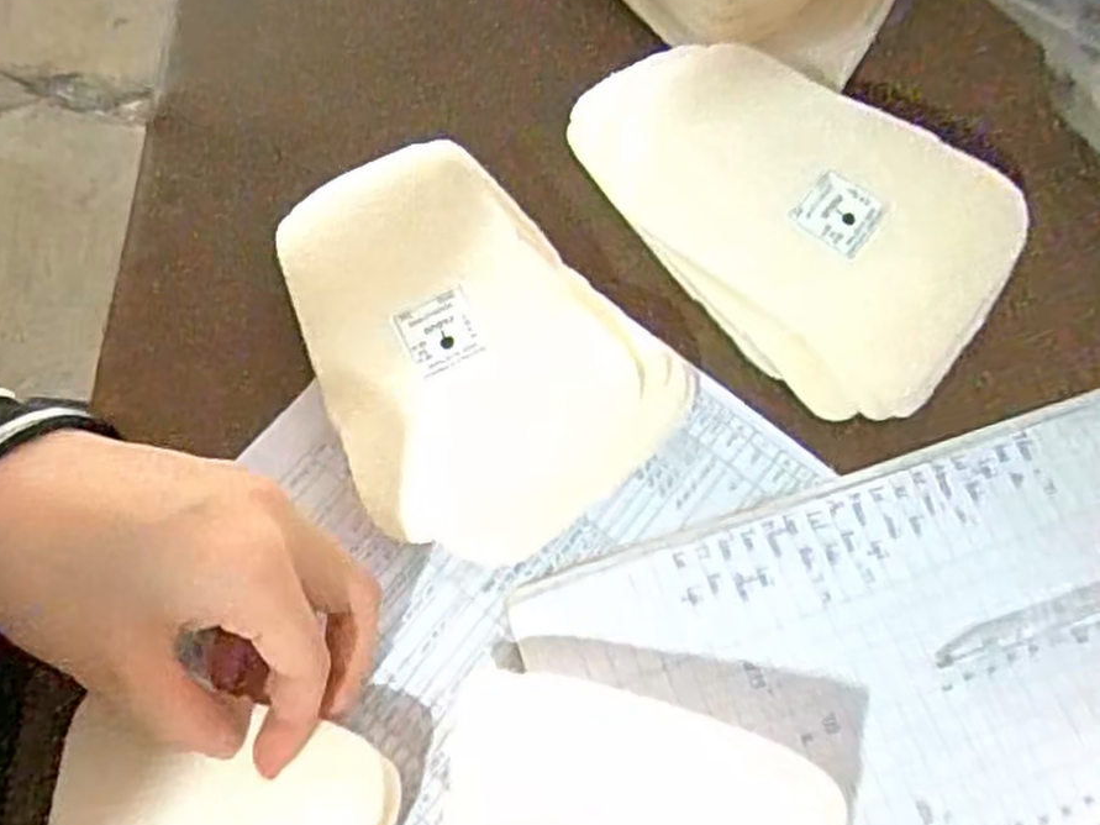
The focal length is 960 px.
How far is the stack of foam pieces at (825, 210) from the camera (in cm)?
36.2
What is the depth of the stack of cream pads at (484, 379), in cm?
34.8
